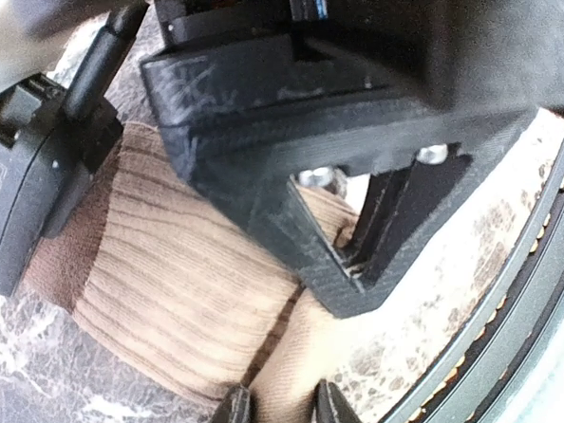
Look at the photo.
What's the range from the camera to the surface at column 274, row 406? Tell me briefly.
Looks like 7.9 cm.
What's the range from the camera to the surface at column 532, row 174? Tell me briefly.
Looks like 12.3 cm.
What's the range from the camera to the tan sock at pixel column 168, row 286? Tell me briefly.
Looks like 9.8 cm.
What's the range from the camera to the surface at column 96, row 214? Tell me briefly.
Looks like 9.3 cm.
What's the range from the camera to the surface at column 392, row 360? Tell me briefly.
Looks like 11.2 cm.
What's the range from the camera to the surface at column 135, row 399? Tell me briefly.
Looks like 10.2 cm.
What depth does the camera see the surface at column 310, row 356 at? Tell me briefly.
Around 8.7 cm.
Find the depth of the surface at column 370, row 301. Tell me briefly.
Close to 8.8 cm.
